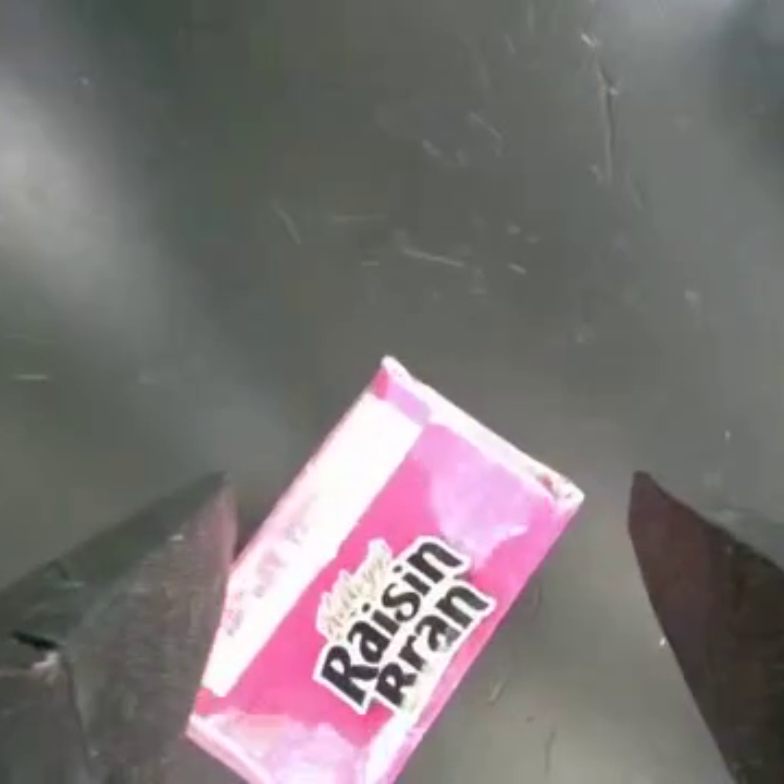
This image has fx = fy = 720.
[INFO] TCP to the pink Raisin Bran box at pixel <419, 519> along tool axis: 8 mm
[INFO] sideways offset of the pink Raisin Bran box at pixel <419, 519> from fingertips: Left 6 mm
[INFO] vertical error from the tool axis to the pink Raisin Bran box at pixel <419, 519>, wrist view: Down 5 mm
